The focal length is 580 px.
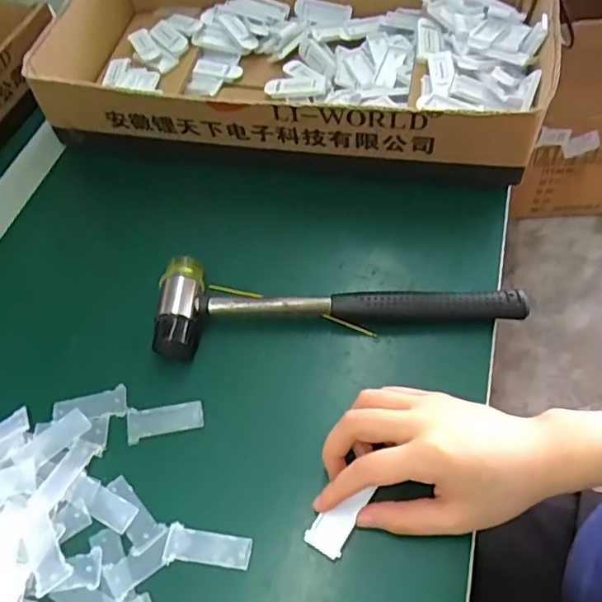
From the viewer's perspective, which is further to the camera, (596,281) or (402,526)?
(596,281)

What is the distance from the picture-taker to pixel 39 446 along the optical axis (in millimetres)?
366

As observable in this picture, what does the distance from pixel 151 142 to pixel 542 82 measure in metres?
0.327

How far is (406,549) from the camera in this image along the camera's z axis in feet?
1.050

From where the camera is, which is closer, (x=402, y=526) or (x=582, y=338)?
(x=402, y=526)

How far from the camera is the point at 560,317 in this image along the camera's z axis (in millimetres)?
1257

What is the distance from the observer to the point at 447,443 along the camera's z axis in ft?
1.005

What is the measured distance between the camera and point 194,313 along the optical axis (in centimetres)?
40.1

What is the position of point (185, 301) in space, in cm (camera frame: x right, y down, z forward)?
(-8.0, 0.0, 40.1)

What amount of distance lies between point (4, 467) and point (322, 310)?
0.724 feet

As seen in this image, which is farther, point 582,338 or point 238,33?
point 582,338

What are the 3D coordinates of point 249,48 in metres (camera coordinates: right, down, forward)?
(-0.051, -0.249, 0.575)

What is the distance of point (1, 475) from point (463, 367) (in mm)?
297

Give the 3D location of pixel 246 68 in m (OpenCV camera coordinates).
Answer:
(-0.053, -0.231, 0.578)

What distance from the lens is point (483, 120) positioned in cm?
41.1

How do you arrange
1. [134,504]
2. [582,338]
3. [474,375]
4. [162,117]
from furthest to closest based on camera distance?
[582,338] > [162,117] > [474,375] > [134,504]

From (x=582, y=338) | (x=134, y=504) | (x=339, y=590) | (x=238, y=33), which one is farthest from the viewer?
(x=582, y=338)

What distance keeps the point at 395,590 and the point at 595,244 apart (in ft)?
4.236

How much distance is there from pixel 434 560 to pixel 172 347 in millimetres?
205

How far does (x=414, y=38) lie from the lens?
1.812 ft

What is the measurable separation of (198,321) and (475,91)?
0.282 metres

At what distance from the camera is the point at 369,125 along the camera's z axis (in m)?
0.438

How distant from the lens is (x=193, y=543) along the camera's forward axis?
0.332 meters
